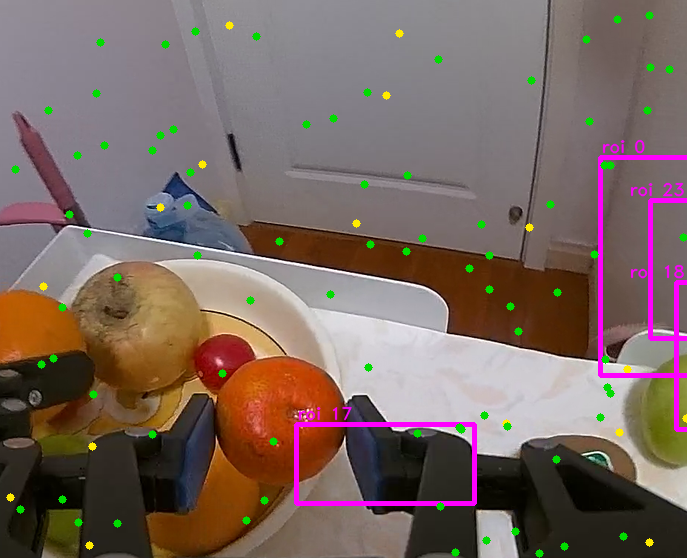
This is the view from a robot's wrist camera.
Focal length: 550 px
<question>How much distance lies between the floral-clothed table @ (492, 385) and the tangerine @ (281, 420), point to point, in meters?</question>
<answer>Around 0.191 m, point to point.</answer>
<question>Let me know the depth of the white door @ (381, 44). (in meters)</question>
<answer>I'd estimate 1.094 m.</answer>
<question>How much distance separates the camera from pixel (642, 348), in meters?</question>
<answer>Estimated at 0.277 m.</answer>
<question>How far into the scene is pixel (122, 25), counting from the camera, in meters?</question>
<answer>0.993 m.</answer>
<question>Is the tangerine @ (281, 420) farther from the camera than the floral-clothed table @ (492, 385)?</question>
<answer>Nope</answer>
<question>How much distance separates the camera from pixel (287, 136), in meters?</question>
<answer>Estimated at 1.346 m.</answer>
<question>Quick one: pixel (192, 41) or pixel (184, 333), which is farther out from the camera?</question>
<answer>I'd go with pixel (192, 41).</answer>
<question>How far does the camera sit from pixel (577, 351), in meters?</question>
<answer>Close to 1.207 m.</answer>
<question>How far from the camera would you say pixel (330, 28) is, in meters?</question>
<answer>Estimated at 1.101 m.</answer>
